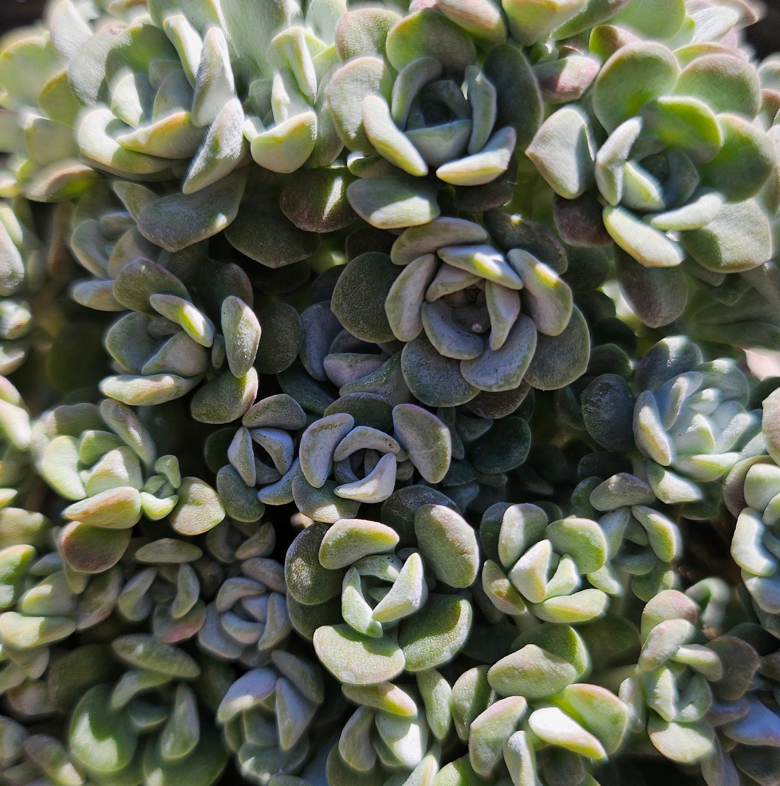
sensor-to-tight leaf rosette @ (430,108) distance ... 6.3 inches
depth reading for the surface at (615,216) ... 6.0 inches
depth to the surface at (689,142) ... 6.1 inches
range to the surface at (295,322) ... 7.0 inches
camera depth of the surface at (305,102) ... 6.4 inches
d(the surface at (689,142), the surface at (615,216)) ... 0.7 inches
